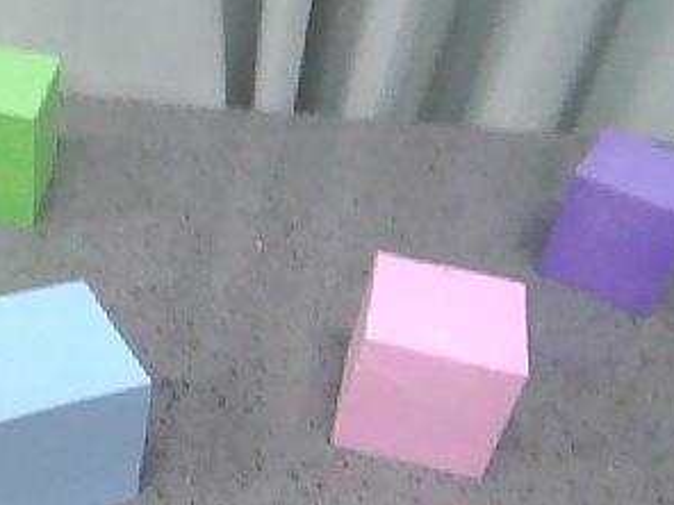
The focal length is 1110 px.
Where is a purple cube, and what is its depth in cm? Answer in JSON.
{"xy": [638, 196], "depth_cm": 52.3}
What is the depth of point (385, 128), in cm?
66.1
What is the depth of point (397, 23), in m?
0.643
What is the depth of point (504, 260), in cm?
57.2
